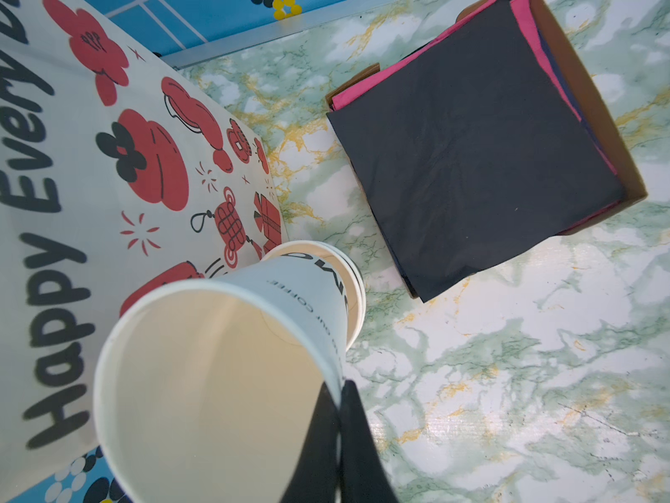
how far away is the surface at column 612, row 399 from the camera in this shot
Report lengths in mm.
284 millimetres
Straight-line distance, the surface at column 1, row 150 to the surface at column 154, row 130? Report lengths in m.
0.077 metres
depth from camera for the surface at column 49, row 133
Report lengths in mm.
111 millimetres
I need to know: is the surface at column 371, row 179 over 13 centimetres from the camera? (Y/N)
Y
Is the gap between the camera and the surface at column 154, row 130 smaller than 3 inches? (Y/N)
N
